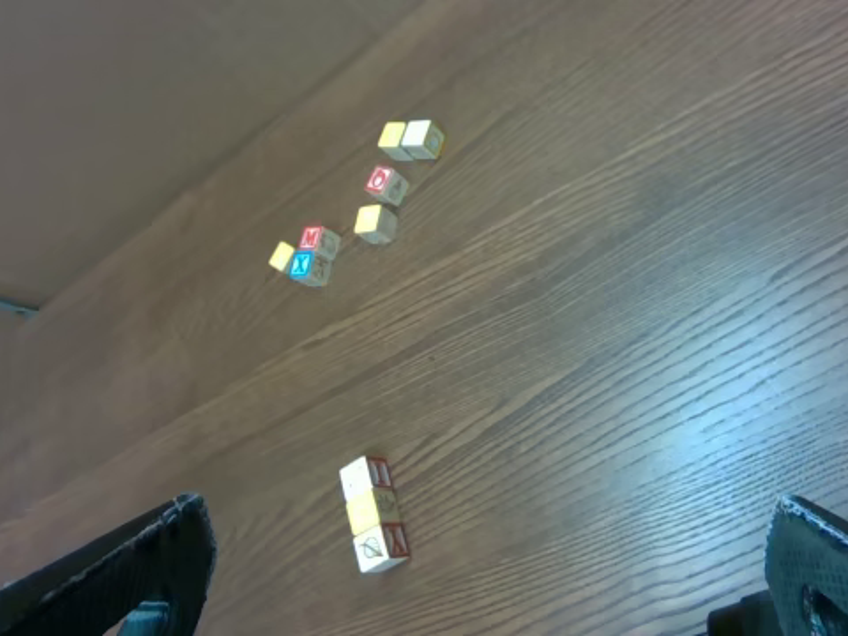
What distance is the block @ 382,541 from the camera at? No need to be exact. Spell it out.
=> Four hundred sixty-five millimetres.
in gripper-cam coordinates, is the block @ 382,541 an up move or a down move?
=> Down.
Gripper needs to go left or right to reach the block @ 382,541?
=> Left.
